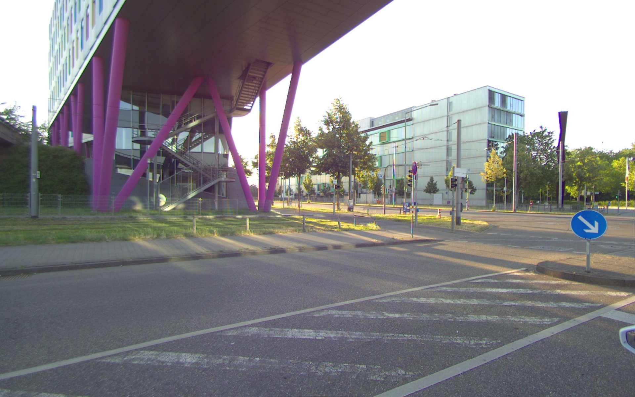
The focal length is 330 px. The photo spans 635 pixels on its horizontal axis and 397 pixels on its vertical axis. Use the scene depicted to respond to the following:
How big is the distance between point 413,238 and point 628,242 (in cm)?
790

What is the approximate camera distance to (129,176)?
87.9 ft

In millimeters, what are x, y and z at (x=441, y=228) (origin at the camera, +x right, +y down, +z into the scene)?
(6892, 1481, 18416)

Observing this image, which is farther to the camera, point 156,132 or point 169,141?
point 169,141

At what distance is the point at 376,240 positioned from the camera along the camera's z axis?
12.4 m

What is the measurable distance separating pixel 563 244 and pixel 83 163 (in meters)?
38.6

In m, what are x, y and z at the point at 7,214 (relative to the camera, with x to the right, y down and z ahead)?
(-17.04, 0.71, 17.78)

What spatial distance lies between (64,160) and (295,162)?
26.1 metres

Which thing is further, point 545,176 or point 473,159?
point 473,159

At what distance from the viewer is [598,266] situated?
22.8 ft

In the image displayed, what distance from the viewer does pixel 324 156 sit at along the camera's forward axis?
39.7 m

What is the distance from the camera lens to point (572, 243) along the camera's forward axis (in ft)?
39.8

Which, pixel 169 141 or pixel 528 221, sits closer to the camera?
pixel 528 221

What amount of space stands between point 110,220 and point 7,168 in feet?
57.9

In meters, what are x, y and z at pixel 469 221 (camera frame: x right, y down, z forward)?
(9.57, 1.27, 20.91)

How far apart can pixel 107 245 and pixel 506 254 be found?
38.1 feet

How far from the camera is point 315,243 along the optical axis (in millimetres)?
11051

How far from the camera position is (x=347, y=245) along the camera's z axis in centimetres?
1134

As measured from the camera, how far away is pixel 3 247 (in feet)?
28.1

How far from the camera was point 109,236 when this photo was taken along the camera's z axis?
10.7 meters

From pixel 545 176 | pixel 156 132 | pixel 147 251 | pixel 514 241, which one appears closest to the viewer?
pixel 147 251

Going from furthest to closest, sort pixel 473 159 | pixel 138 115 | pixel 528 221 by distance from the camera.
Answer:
pixel 473 159 > pixel 138 115 > pixel 528 221

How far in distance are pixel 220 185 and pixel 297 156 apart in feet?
52.0
